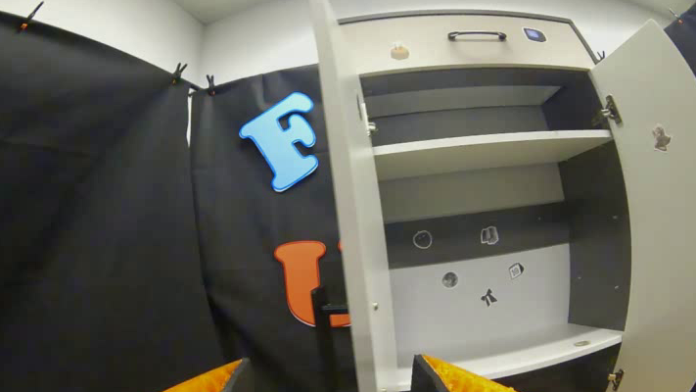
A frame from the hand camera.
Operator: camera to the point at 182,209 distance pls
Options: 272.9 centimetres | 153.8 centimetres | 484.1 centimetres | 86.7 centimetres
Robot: 86.7 centimetres
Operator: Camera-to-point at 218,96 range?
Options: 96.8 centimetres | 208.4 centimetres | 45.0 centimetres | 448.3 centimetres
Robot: 96.8 centimetres
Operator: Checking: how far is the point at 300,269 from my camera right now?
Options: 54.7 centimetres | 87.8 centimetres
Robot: 87.8 centimetres
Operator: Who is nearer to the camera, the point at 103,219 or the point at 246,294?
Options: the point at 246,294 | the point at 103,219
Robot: the point at 103,219
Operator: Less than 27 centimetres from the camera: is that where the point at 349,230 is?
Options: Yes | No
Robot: Yes
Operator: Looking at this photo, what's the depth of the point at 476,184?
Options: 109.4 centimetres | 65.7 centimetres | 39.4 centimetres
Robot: 65.7 centimetres
